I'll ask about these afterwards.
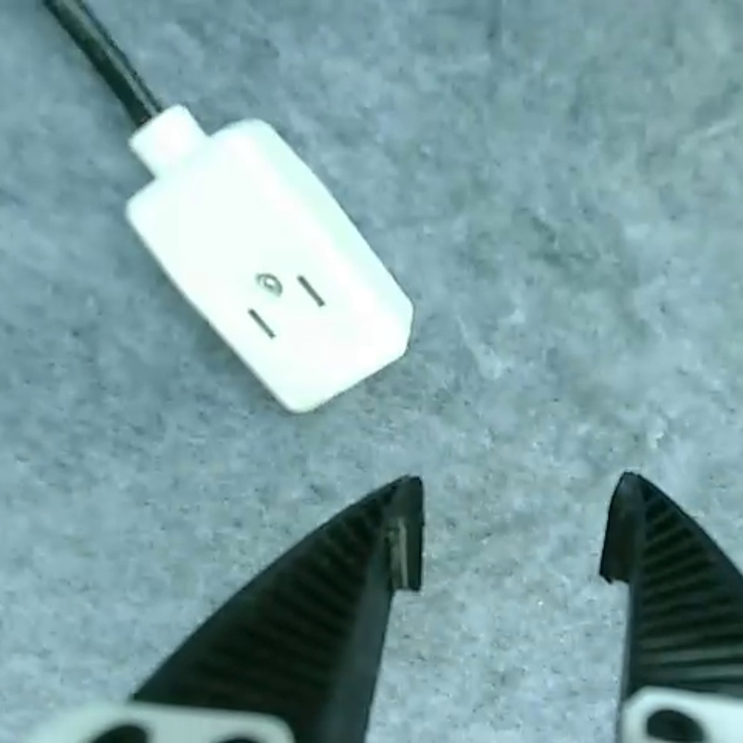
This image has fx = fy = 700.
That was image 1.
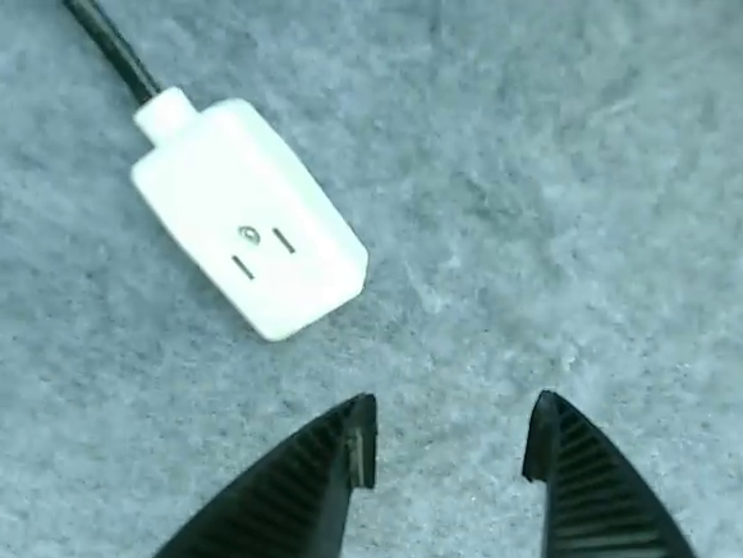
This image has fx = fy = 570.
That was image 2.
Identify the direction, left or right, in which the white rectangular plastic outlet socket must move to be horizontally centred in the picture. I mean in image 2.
Right

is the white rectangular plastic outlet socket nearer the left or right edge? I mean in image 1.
Left

